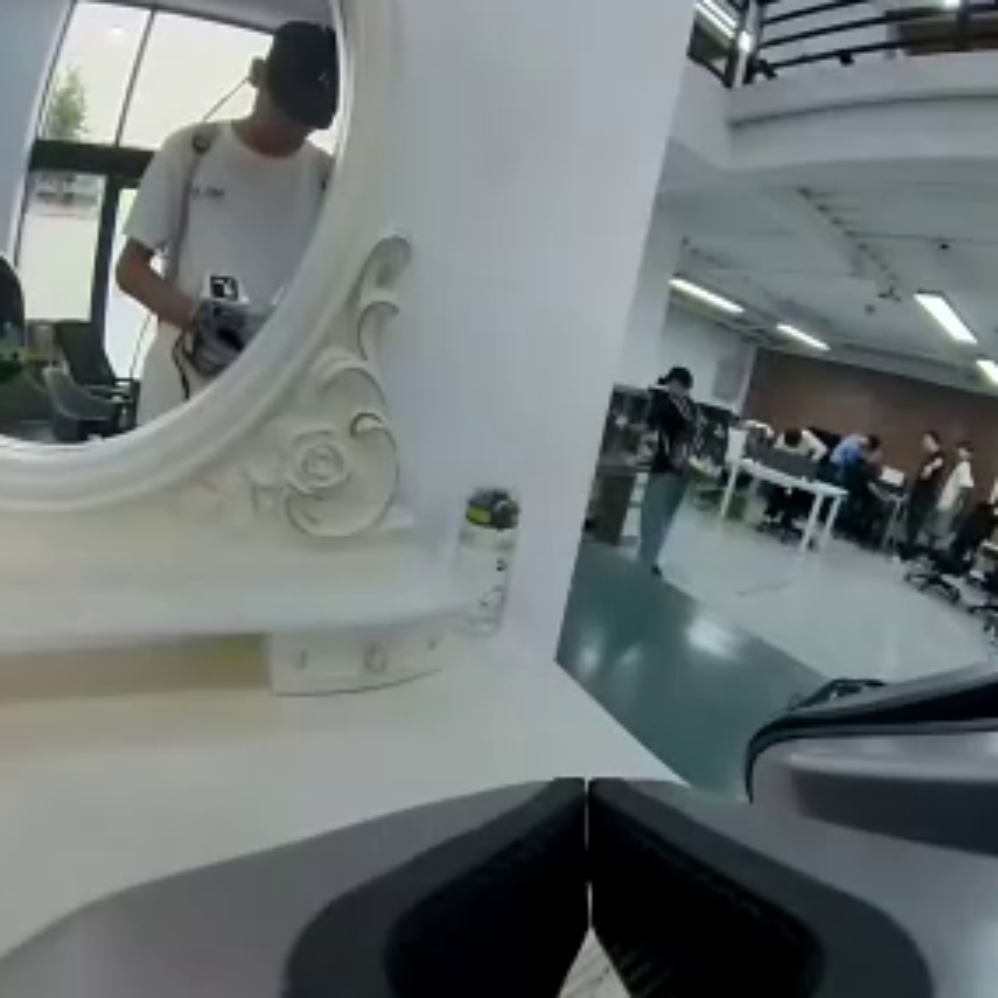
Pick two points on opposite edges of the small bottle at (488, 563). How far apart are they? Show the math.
Real size: about 16.6 cm
Opposite edges: (488, 488), (488, 632)
Apparent size = 632 - 488 = 144 px
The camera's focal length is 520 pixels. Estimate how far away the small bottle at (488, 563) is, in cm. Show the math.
Depth = focal length * real size / apparent size = 520 * 16.6 / 144 = 59.9 cm
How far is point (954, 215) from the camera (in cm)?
247.2
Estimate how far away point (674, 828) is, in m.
0.08
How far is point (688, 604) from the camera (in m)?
2.83
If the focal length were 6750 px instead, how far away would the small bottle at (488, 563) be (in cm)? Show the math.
Depth = focal length * real size / apparent size = 6750 * 16.6 / 144 = 778.1 cm
